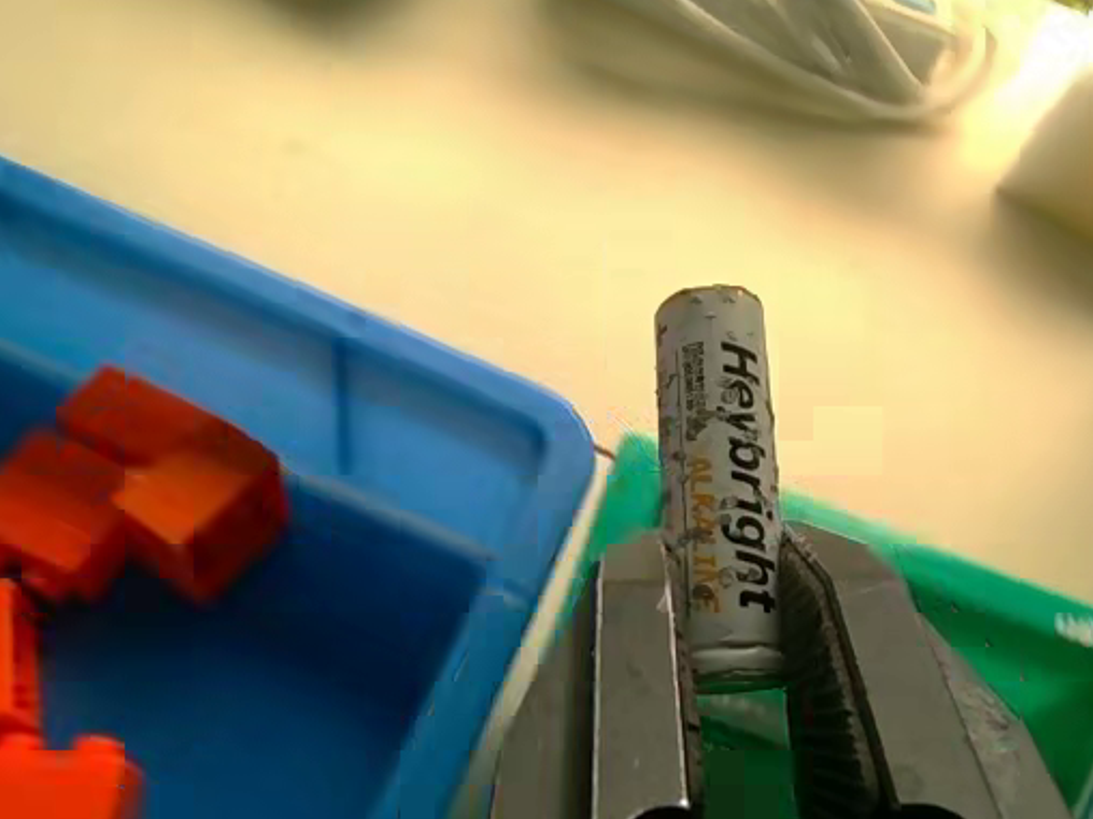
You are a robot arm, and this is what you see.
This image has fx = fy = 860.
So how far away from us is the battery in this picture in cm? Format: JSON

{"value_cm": 10.3}

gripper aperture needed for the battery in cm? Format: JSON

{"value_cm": 1.3}

